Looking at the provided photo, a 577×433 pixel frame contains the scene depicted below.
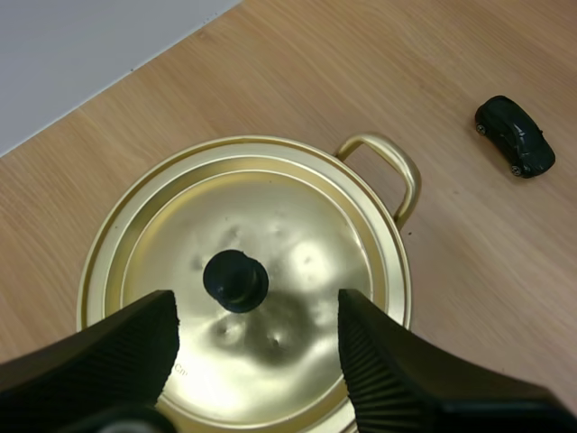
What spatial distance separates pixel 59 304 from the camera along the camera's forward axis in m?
0.25

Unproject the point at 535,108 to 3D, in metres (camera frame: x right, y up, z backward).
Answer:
(0.197, 0.088, -0.284)

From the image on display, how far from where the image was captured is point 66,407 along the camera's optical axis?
64mm

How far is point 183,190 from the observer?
202 millimetres

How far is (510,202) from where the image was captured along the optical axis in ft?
0.86

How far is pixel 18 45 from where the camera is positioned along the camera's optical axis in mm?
333

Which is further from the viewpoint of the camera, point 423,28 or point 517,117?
point 423,28

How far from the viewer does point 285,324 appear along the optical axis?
0.561 feet

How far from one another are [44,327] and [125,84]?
211 mm

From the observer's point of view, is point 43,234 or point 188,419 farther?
point 43,234

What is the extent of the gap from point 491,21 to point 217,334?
0.35 metres

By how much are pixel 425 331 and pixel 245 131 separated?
20.5 centimetres

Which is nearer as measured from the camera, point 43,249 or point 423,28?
point 43,249

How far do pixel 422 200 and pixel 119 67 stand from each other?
0.943 ft

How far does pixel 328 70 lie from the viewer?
307 mm

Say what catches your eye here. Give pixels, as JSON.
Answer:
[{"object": "single gold pot", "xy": [398, 176]}]

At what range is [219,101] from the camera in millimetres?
303

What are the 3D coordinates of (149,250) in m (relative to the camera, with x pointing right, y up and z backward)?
(-0.081, -0.019, -0.193)
